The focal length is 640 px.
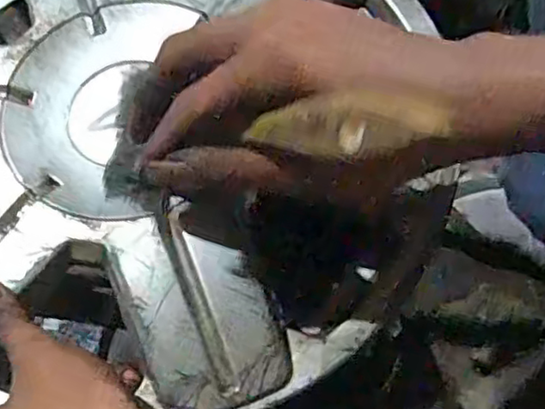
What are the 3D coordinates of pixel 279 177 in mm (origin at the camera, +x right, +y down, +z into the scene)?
(2, -10, 274)

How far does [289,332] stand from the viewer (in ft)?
1.051

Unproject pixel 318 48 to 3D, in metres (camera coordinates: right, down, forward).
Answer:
(0.016, -0.058, 0.256)

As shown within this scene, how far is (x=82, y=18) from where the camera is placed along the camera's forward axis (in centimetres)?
38.9

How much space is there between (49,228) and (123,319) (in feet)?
0.208

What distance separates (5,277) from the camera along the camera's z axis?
0.315 m

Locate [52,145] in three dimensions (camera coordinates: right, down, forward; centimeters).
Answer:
(-12.5, -3.3, 35.6)

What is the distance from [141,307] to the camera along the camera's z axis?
0.312m

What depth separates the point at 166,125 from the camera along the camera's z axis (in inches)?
11.14

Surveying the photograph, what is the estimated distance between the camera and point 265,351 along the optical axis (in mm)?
310

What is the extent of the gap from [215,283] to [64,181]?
0.342 ft

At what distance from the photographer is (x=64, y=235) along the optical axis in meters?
0.325

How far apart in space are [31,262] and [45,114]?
0.094 m

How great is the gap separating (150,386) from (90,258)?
7.2cm

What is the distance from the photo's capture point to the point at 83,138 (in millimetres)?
362

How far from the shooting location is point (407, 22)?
40.7 cm
